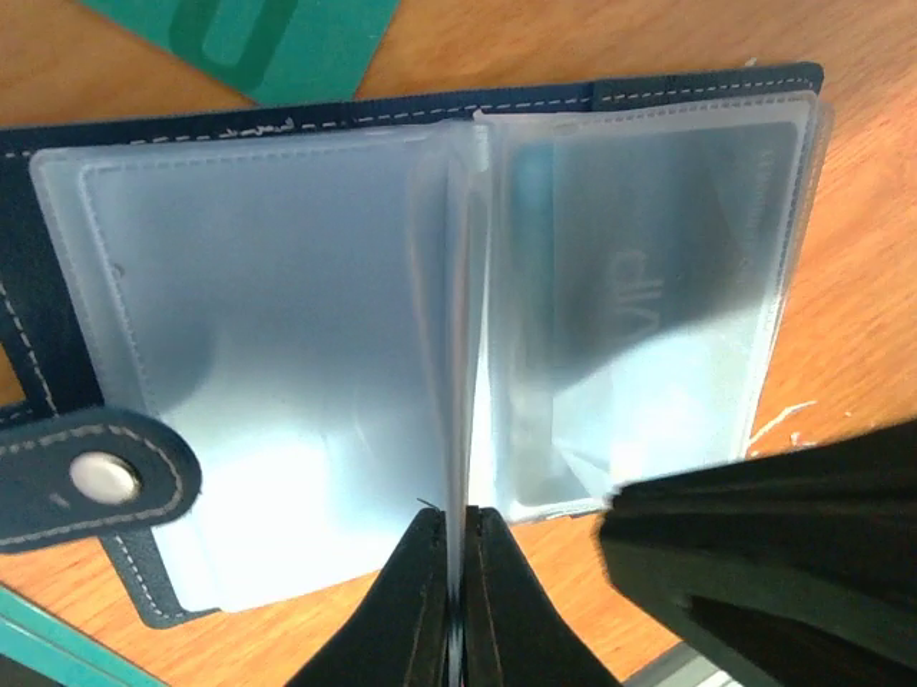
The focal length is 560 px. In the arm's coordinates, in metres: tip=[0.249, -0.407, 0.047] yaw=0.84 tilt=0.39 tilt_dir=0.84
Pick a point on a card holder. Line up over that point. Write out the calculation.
Card holder: at (513, 314)
Spot straight below the gripper: (412, 452)
Offset right in the picture ≈ 0.021 m
Offset up in the picture ≈ 0.029 m
Picture right, in the arm's axes = (cos(yaw), sin(yaw)) = (cos(0.84), sin(0.84)) = (0.667, 0.745)
Picture up, in the arm's axes = (-sin(yaw), cos(yaw)) = (-0.745, 0.667)
Move = offset right · picture right + offset up · picture up = 0.021 · (0.667, 0.745) + 0.029 · (-0.745, 0.667) = (-0.008, 0.035) m
Goal = tip + move = (0.249, -0.407) + (-0.008, 0.035) = (0.241, -0.372) m
Distance to move = √((-0.008)² + 0.035²) = 0.036 m
Already lined up (within 0.02 m)? 0.036 ≥ 0.02, so no
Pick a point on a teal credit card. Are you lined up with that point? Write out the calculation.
Teal credit card: at (281, 50)
Spot straight below the gripper: (412, 452)
Offset right in the picture ≈ -0.016 m
Offset up in the picture ≈ 0.075 m
Picture right, in the arm's axes = (cos(yaw), sin(yaw)) = (cos(0.84), sin(0.84)) = (0.667, 0.745)
Picture up, in the arm's axes = (-sin(yaw), cos(yaw)) = (-0.745, 0.667)
Move = offset right · picture right + offset up · picture up = -0.016 · (0.667, 0.745) + 0.075 · (-0.745, 0.667) = (-0.067, 0.038) m
Goal = tip + move = (0.249, -0.407) + (-0.067, 0.038) = (0.182, -0.369) m
Distance to move = √((-0.067)² + 0.038²) = 0.077 m
Lined up (within 0.02 m)? 0.077 ≥ 0.02, so no
